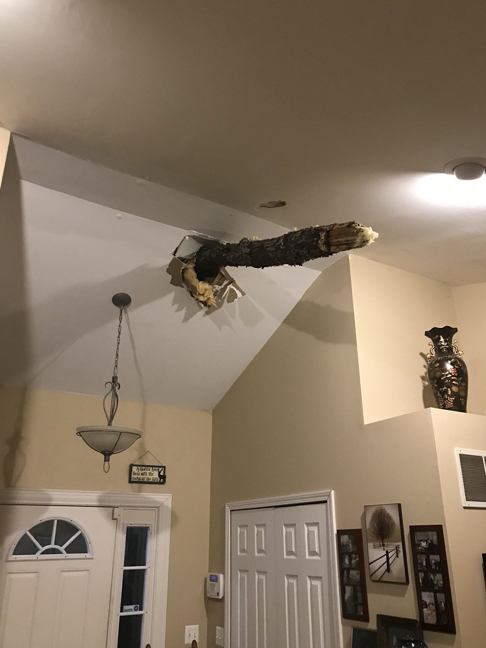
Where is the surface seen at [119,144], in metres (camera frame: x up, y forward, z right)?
(0.78, 2.23, -0.54)

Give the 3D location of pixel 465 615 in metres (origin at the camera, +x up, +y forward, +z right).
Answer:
(-1.30, 2.28, 0.99)

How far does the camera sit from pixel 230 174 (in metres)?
2.41

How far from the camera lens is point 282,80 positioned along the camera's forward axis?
1799 mm

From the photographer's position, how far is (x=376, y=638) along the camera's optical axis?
2.57m

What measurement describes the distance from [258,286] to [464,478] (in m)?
1.74

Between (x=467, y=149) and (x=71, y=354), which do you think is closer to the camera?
(x=467, y=149)

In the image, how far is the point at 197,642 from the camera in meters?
3.91

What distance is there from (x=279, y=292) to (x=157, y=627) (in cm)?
261

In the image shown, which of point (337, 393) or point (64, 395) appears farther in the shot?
point (64, 395)

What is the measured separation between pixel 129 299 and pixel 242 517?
1.85 metres

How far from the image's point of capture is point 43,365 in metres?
3.66

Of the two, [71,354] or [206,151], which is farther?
[71,354]

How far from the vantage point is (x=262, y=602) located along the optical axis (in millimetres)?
3434

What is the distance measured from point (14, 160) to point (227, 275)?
1390 mm

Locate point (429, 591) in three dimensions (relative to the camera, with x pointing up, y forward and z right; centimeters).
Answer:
(-125, 240, 87)

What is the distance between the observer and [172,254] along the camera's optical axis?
10.4 feet

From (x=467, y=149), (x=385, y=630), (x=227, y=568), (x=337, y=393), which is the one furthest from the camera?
(x=227, y=568)

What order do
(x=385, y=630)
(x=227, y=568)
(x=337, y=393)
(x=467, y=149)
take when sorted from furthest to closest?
1. (x=227, y=568)
2. (x=337, y=393)
3. (x=385, y=630)
4. (x=467, y=149)

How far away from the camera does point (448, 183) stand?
235 cm

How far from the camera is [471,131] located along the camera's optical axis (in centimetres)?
199

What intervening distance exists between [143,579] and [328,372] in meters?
2.15

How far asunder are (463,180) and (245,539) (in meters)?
2.85
